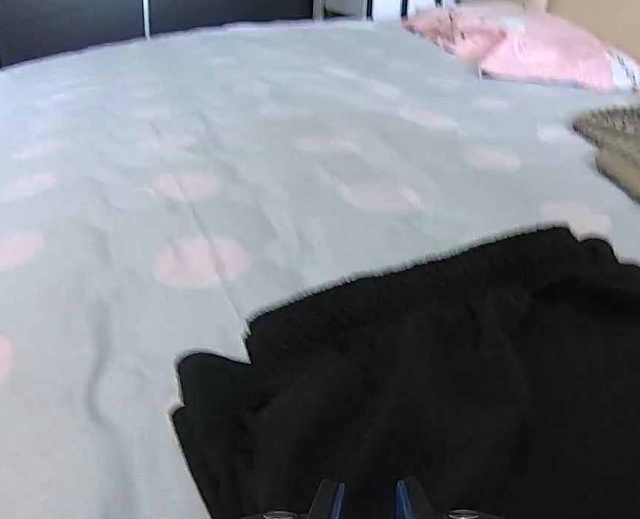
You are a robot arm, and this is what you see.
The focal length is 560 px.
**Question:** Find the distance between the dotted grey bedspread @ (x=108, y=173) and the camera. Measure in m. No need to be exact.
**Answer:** Depth: 0.55 metres.

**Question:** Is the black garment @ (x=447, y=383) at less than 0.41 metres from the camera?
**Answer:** Yes

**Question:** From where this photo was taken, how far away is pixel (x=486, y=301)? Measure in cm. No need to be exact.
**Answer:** Roughly 26 centimetres from the viewpoint.

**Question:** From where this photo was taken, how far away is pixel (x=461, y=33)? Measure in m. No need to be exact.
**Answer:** Estimated at 1.19 metres.

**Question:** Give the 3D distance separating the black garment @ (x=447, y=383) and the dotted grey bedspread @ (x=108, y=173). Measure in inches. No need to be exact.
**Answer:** Roughly 18 inches.

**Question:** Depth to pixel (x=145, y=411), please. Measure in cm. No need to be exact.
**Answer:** 27 centimetres, roughly.

